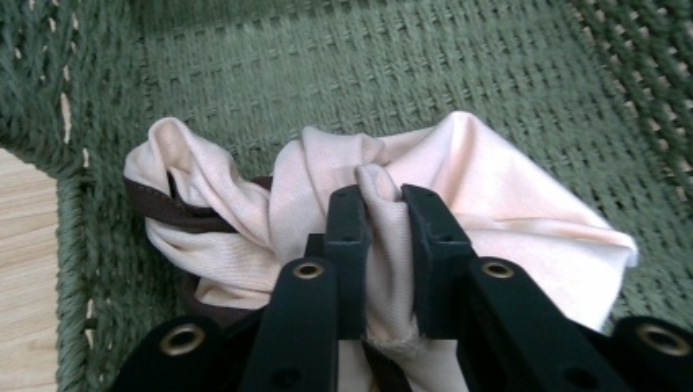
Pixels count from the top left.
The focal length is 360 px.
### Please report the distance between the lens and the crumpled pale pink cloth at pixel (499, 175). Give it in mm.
about 140 mm

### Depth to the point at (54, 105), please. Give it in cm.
about 10.2 cm

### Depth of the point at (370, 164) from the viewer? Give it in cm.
about 12.8 cm

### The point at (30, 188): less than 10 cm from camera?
no

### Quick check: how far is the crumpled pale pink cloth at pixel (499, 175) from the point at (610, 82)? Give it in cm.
about 11.7 cm

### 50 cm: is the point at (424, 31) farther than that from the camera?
no

